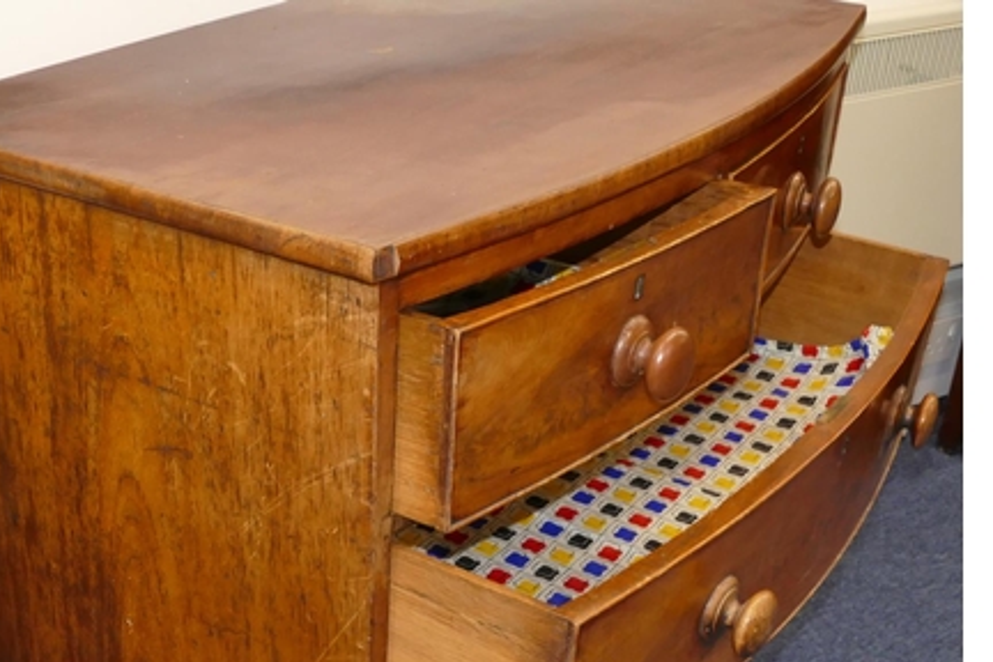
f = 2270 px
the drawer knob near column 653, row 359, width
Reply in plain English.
The drawer knob near column 653, row 359 is approximately 5 cm in width.
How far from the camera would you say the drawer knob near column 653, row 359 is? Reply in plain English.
The drawer knob near column 653, row 359 lies at roughly 169 cm from the camera.
